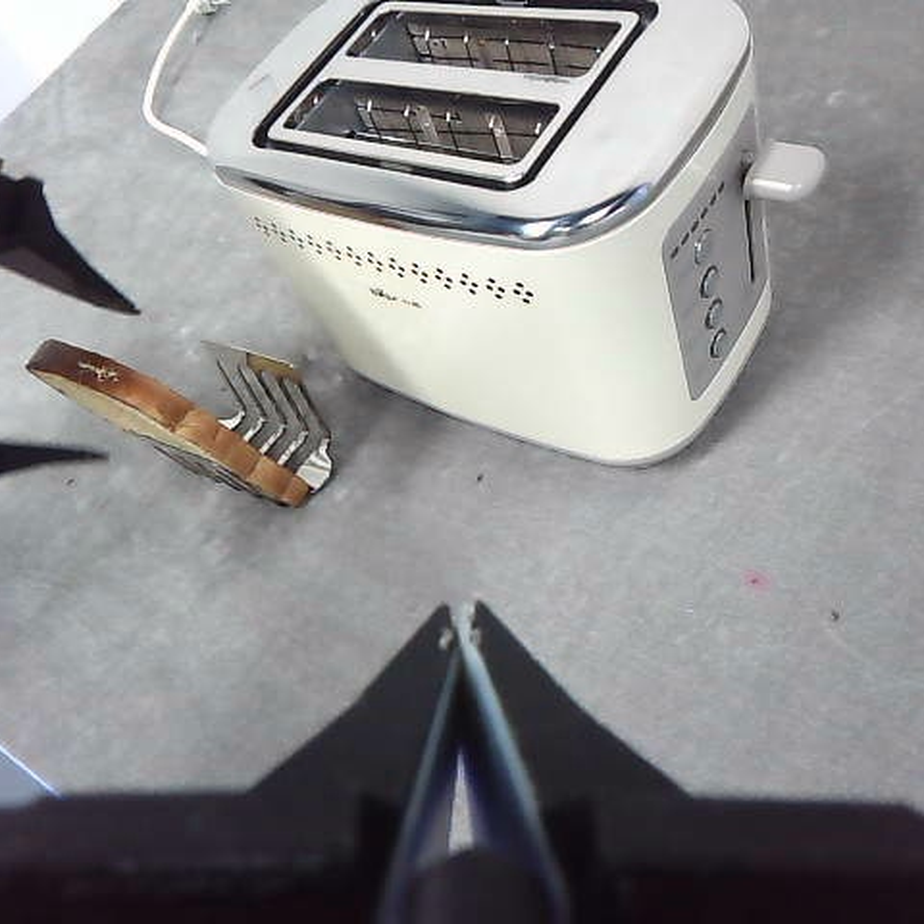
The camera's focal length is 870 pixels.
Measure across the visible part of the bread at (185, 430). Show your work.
Physical span ≈ 16.3 cm
Opposite edges: (39, 347), (304, 499)
Span in pixels = √((304 - 39)² + (499 - 347)²) = 305 px
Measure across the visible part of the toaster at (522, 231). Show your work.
Physical span ≈ 24.5 cm
Opposite edges: (256, 231), (765, 231)
Span in pixels = 765 - 256 = 509 px
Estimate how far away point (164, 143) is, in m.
0.81
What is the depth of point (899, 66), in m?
0.56
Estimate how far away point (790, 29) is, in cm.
61.0
